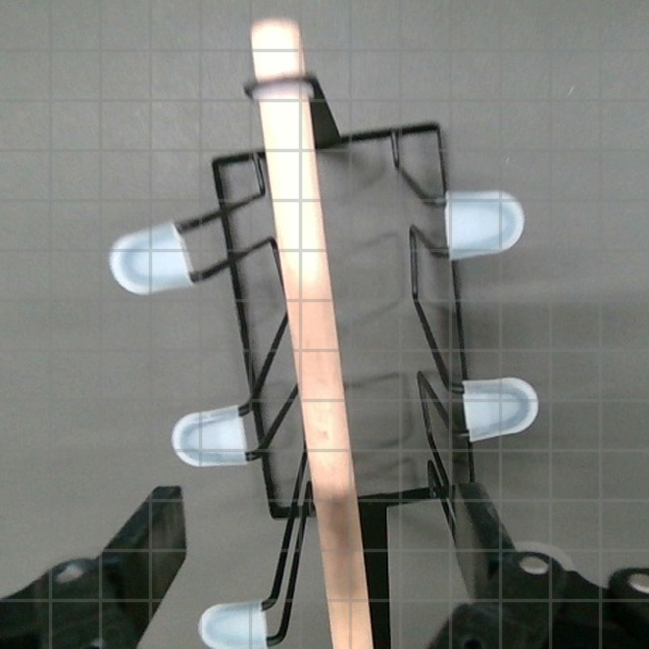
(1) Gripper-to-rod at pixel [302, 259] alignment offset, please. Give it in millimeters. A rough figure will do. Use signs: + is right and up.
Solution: -4, 80
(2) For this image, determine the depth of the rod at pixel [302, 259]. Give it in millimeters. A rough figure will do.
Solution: 151
